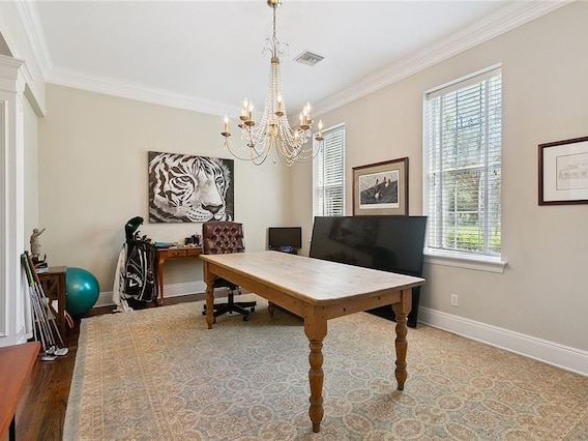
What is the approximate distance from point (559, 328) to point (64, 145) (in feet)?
17.8

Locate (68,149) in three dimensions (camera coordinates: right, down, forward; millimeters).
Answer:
(-2802, -884, 4002)

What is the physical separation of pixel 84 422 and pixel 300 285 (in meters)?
1.43

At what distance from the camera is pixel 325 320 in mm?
1719

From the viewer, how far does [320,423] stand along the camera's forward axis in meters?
1.74

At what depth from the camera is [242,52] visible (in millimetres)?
3395

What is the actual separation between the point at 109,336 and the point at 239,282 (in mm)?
1533

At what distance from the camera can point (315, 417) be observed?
171cm

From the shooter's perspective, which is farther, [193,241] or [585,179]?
[193,241]

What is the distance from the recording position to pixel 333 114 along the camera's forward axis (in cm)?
472

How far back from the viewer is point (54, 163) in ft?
12.8

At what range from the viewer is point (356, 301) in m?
1.84

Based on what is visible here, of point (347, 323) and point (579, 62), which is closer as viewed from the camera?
point (579, 62)

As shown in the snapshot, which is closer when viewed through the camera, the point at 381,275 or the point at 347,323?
the point at 381,275

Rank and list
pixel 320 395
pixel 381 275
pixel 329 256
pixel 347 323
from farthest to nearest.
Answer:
pixel 329 256
pixel 347 323
pixel 381 275
pixel 320 395

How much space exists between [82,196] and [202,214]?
5.04 ft

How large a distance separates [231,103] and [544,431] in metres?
4.98

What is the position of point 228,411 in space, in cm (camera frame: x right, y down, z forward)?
(-39, 114, 189)

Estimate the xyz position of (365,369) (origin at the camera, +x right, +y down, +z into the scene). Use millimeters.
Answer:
(546, 1123, 2382)

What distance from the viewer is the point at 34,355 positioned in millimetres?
1380

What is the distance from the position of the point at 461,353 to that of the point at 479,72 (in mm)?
2553

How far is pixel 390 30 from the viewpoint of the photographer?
297 cm

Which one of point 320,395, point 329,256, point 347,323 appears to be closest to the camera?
point 320,395
